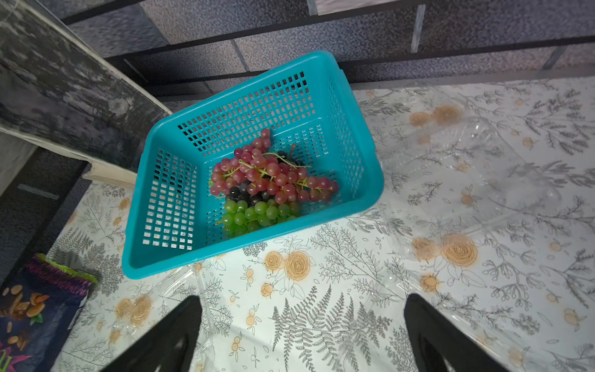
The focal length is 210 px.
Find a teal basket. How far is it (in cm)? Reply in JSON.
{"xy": [298, 99], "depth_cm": 38.5}
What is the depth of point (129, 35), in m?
0.503
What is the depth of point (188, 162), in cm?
42.9
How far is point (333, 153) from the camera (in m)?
0.373
